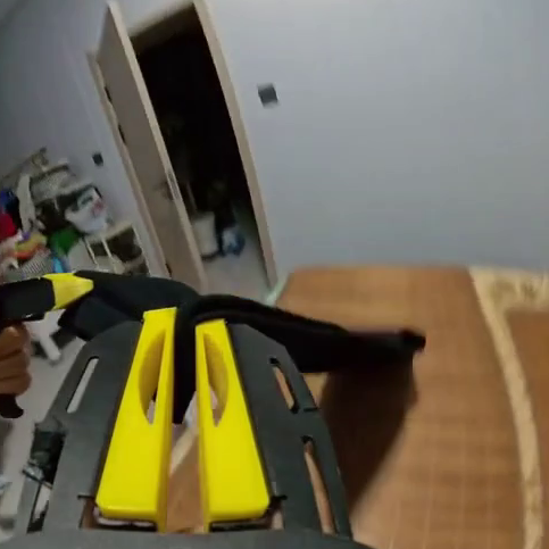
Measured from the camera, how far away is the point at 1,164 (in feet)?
8.719

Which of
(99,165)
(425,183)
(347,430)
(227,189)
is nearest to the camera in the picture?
(347,430)

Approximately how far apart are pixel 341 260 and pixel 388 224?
15.40 inches

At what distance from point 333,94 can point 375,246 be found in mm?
934

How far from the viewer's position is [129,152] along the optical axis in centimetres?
225.5

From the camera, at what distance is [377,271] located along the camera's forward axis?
143.5 cm

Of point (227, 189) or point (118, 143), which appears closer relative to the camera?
point (118, 143)

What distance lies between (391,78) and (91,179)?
7.860 feet

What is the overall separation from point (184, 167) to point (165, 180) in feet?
5.121

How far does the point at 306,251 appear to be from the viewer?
2.207 m

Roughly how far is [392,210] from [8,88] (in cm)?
360.4

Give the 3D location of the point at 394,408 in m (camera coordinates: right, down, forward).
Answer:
(0.340, 0.339, 0.796)

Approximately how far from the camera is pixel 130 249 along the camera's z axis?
2479 mm

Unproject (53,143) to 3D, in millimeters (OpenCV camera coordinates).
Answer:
(-1923, -1308, 2372)

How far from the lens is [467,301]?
116.5 centimetres

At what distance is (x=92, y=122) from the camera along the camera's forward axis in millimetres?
2201

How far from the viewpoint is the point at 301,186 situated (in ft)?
6.656

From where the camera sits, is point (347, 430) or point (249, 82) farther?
point (249, 82)

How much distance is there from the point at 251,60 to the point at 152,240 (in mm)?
1566

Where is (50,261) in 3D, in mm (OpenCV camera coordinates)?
(-1765, -161, 2136)

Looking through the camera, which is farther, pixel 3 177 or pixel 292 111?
pixel 3 177

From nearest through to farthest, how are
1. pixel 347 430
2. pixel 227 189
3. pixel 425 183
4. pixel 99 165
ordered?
pixel 347 430 → pixel 425 183 → pixel 99 165 → pixel 227 189

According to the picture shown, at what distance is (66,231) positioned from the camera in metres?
2.193
